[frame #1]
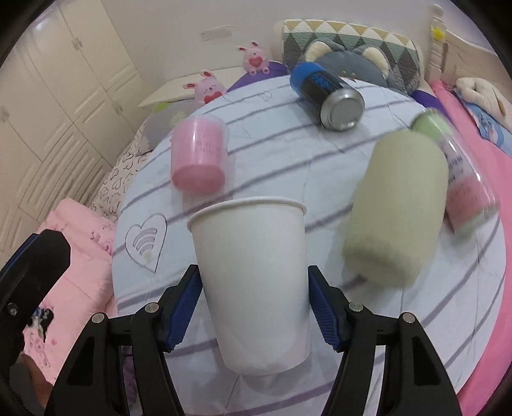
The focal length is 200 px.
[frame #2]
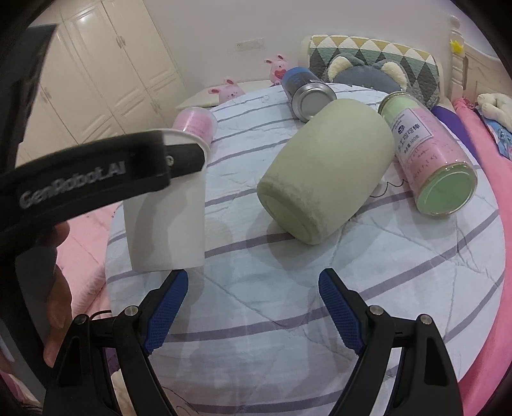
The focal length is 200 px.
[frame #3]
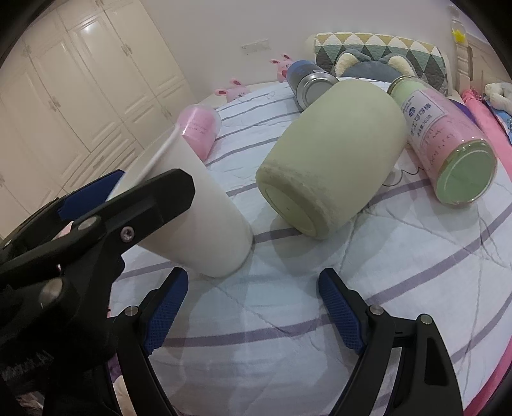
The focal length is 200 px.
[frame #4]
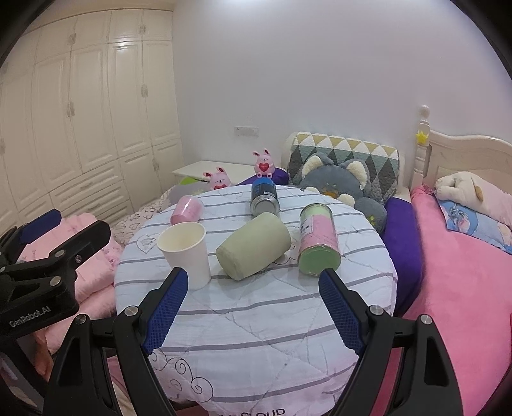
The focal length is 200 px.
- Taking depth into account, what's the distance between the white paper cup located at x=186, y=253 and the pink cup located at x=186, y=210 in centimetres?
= 18.8
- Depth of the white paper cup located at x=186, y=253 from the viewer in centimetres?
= 23.6
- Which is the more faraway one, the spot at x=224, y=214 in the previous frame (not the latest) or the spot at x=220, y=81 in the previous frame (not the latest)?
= spot at x=220, y=81 in the previous frame (not the latest)
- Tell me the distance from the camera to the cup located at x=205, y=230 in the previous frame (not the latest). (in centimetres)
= 9.7
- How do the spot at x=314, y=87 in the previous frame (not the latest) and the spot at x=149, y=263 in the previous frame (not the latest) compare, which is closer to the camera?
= spot at x=149, y=263 in the previous frame (not the latest)
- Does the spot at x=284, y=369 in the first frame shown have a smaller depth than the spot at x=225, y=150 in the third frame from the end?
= yep
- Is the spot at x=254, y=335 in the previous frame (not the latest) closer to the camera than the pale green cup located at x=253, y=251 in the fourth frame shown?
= yep
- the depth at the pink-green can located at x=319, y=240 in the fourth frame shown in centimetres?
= 26.8
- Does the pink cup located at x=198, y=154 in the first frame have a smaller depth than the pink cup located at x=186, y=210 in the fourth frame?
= yep
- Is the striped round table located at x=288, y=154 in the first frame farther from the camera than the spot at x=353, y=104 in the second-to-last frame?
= yep
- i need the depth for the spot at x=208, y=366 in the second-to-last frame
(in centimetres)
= 9.4
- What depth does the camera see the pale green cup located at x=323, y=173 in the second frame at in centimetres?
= 10.6
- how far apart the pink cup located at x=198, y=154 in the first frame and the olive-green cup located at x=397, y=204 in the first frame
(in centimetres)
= 16.1
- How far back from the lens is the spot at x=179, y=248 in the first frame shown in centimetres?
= 17.8
